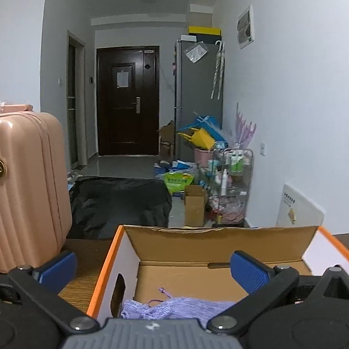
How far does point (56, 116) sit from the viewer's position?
265.7 centimetres

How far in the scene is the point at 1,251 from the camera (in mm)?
261

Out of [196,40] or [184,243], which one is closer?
[184,243]

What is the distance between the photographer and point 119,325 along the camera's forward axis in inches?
2.13

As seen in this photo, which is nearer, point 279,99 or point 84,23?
point 279,99

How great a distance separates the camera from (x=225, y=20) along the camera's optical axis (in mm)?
2371

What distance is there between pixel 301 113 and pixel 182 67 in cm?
182.5

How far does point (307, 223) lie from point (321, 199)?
0.148 meters

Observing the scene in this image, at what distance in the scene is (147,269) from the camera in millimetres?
345

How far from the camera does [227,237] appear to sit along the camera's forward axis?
34.9 centimetres

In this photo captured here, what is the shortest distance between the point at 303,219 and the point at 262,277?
3.893 feet

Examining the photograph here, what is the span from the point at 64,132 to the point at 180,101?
5.255 feet

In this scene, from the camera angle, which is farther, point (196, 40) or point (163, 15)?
point (163, 15)

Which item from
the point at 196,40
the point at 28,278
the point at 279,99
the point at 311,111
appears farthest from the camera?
the point at 196,40

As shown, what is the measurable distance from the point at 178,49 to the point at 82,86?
5.907 feet

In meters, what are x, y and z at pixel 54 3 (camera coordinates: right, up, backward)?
(-1.341, 2.068, -2.073)

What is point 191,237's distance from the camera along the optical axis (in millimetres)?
348

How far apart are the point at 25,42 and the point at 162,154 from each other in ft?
9.982

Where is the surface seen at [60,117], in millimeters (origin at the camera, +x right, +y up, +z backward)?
(-1441, 757, -2824)

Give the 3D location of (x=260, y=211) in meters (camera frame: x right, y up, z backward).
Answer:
(0.635, -0.260, -1.691)

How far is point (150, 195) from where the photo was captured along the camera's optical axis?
1074mm

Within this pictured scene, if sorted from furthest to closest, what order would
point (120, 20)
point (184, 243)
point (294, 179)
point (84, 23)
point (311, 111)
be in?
point (120, 20) > point (84, 23) > point (294, 179) > point (311, 111) > point (184, 243)

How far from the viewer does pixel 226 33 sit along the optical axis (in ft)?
7.859
